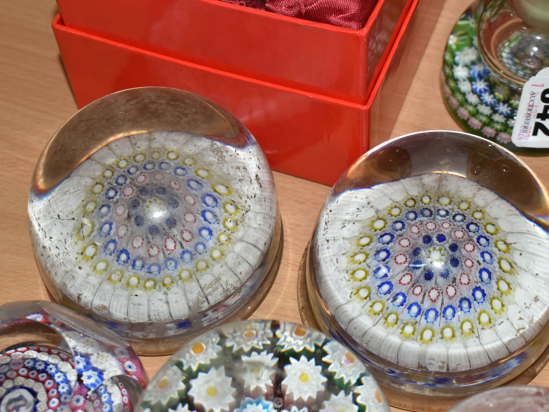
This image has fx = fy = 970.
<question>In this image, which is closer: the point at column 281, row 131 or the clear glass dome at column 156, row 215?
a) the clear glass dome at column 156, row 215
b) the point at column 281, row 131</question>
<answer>a</answer>
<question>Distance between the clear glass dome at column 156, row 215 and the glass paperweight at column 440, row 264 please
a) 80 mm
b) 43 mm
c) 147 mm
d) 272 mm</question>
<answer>a</answer>
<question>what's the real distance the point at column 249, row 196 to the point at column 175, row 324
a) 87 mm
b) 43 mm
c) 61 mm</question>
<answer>b</answer>
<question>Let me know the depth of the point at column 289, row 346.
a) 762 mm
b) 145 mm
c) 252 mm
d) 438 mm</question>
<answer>c</answer>
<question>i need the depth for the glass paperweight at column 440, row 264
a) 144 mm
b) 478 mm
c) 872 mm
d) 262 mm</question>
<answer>d</answer>
